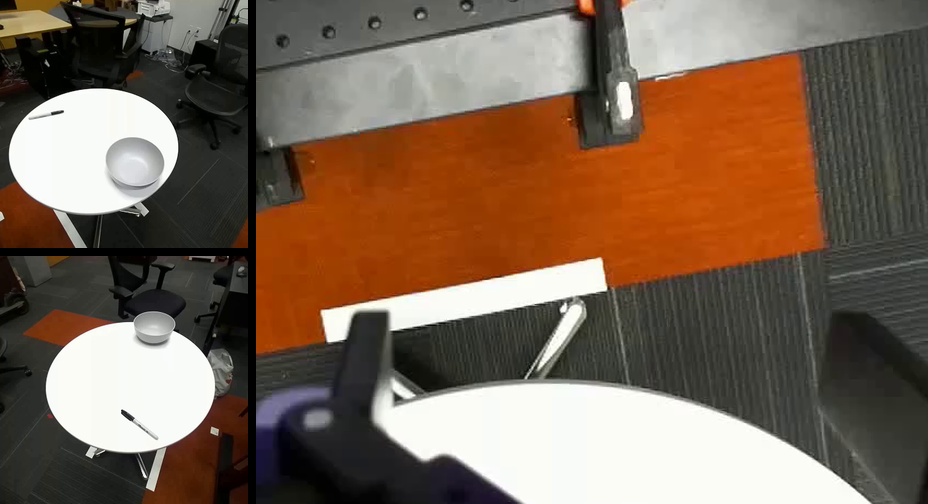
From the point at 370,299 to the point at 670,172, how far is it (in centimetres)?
47.7

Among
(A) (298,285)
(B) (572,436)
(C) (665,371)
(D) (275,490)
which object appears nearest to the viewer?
(D) (275,490)

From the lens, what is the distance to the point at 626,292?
4.090ft

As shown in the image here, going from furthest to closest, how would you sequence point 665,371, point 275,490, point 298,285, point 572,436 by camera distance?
1. point 665,371
2. point 298,285
3. point 572,436
4. point 275,490

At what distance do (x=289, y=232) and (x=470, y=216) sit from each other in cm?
26.6

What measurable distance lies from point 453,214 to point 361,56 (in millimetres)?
697

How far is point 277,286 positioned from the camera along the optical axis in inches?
44.05

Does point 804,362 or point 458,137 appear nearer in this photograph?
point 458,137

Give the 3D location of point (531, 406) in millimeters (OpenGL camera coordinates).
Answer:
(-38, -94, -489)

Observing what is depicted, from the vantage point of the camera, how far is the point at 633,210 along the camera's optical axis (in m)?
1.204

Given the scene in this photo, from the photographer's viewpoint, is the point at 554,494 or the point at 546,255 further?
the point at 546,255

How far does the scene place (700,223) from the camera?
122.4 cm

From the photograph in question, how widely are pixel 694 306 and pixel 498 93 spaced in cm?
83.5

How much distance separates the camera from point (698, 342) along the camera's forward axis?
4.204ft

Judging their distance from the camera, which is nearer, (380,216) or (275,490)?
(275,490)

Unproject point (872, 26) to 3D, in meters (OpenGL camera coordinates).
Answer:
(0.171, 0.141, -0.538)

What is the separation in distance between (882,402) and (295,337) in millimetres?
1103

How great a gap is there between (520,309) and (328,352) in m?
0.299

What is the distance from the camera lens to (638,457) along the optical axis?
19.95 inches

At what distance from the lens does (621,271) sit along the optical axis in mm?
1215

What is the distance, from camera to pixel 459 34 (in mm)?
473

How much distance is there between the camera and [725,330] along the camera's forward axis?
128.7cm

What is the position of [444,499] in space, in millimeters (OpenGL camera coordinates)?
(-17, -28, -89)
